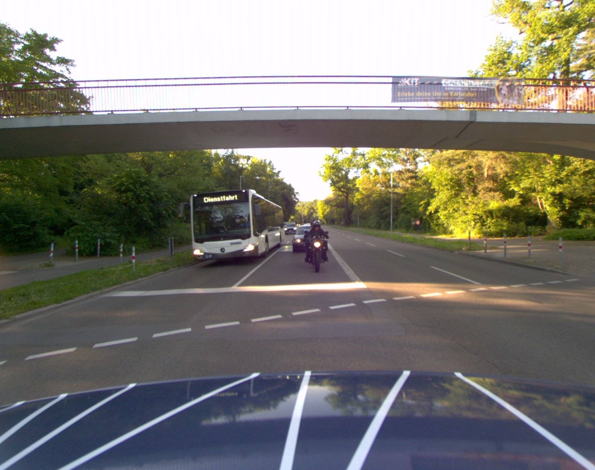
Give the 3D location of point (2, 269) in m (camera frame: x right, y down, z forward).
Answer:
(-11.62, 1.34, 12.09)

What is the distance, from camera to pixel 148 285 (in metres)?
9.11

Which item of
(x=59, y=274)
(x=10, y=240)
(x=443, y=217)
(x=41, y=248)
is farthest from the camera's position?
(x=443, y=217)

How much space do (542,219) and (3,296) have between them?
98.0 feet

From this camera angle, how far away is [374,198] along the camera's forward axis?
49.1m

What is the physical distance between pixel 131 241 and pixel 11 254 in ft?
19.9

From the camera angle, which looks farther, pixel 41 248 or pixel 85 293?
pixel 41 248

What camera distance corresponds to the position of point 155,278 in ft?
33.3

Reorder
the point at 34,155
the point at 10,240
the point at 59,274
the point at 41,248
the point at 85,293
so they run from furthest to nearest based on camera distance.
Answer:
the point at 41,248, the point at 10,240, the point at 34,155, the point at 59,274, the point at 85,293

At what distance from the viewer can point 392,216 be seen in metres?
42.8

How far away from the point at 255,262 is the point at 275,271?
10.3ft

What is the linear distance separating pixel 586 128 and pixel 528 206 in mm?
19766

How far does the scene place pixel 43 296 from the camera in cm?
766

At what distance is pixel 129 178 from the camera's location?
1818cm

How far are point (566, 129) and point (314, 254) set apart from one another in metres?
10.8

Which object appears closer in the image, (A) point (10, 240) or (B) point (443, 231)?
(A) point (10, 240)

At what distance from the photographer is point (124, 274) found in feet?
34.4

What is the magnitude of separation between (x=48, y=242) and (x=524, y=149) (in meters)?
28.4

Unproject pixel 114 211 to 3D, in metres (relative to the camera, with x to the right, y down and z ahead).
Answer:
(-9.83, -1.28, 16.13)

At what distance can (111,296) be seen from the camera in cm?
790

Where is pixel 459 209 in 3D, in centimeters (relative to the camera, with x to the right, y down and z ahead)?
(1374, -214, 2410)

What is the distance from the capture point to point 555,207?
20418 millimetres

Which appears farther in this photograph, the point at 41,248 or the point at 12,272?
the point at 41,248
